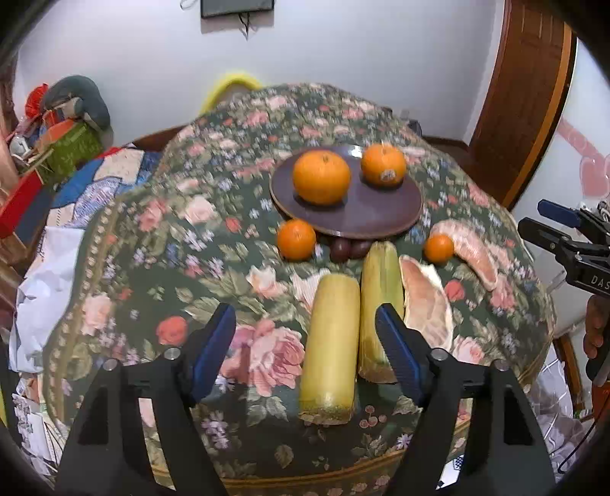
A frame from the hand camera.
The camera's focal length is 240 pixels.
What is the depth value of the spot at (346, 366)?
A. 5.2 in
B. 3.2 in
A
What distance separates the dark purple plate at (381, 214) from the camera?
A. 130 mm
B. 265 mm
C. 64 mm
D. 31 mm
B
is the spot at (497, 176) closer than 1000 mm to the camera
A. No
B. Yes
A
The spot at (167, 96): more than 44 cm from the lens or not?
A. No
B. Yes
B
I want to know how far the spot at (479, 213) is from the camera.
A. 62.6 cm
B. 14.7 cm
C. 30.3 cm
C
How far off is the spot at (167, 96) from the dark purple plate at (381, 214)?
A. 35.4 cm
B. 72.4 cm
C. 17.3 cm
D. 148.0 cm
D
